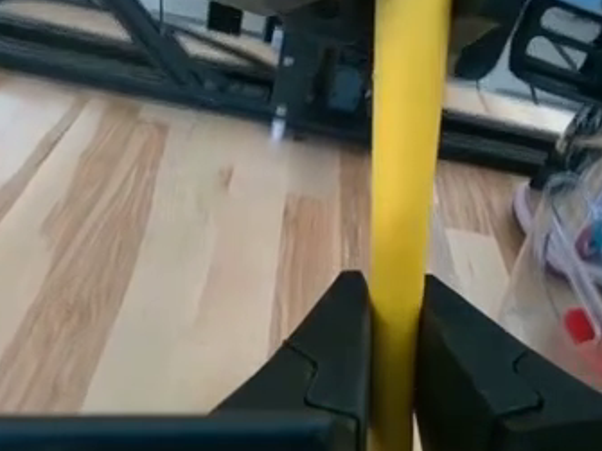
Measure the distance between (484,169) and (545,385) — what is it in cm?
51.8

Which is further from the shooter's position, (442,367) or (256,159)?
(256,159)

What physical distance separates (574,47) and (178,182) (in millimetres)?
331

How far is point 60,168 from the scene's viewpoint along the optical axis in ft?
1.407

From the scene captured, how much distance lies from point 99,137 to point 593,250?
1.283 ft

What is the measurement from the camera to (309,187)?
0.474m

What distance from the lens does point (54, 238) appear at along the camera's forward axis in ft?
1.231

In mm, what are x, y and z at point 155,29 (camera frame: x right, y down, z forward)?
(-123, -166, 492)

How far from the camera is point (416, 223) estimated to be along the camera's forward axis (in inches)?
3.31

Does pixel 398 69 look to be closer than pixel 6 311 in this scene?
Yes

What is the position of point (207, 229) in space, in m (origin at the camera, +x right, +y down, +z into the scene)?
(-0.065, 0.002, 0.411)

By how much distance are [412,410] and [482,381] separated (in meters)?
0.028

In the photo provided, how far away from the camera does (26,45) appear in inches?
20.80

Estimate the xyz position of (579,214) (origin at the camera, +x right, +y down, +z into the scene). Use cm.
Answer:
(20.8, -0.8, 42.2)

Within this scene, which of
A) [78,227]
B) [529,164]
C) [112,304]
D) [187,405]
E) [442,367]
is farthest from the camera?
[529,164]

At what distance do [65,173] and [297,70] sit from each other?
0.219 meters

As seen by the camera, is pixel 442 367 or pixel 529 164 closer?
pixel 442 367

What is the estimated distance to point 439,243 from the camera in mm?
451

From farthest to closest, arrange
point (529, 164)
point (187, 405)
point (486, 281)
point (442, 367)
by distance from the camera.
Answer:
1. point (529, 164)
2. point (486, 281)
3. point (187, 405)
4. point (442, 367)

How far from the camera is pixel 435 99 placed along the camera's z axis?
0.078 metres

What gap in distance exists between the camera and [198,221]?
41.4cm

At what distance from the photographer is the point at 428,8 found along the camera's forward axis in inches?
2.87

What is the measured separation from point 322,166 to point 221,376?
0.233 metres
